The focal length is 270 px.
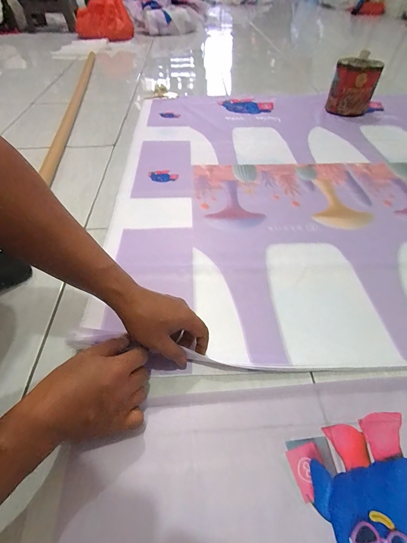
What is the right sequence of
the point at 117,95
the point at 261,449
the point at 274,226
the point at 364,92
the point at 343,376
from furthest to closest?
the point at 117,95 > the point at 364,92 > the point at 274,226 > the point at 343,376 > the point at 261,449

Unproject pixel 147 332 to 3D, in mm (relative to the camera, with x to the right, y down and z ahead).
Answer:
(-68, 74, 335)

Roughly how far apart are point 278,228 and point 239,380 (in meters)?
0.358

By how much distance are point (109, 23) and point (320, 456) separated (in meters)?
2.431

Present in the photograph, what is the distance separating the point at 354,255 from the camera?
55.1 centimetres

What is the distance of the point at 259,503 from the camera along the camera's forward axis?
29.9cm

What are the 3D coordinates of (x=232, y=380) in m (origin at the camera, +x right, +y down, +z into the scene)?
(0.040, 0.152, 0.385)

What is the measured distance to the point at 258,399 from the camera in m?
0.364

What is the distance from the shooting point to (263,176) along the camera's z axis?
2.398ft

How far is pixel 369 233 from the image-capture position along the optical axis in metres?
0.581

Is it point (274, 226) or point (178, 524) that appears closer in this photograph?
point (178, 524)

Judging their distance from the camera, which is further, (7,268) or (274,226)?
(274,226)

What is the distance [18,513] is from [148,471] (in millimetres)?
140

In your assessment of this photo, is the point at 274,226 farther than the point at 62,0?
No

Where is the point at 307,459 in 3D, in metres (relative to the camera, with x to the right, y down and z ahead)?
(0.123, 0.221, 0.323)

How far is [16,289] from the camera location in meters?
0.493

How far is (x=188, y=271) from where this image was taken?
0.509 metres

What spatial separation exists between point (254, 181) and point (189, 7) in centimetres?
221.1

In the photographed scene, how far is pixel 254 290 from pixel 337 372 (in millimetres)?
177

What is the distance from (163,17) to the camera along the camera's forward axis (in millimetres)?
1846

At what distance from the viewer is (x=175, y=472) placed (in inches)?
12.53

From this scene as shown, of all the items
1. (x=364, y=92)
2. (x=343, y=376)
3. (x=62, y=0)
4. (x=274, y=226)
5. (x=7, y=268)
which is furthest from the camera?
(x=62, y=0)

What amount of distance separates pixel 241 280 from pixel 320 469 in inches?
11.36
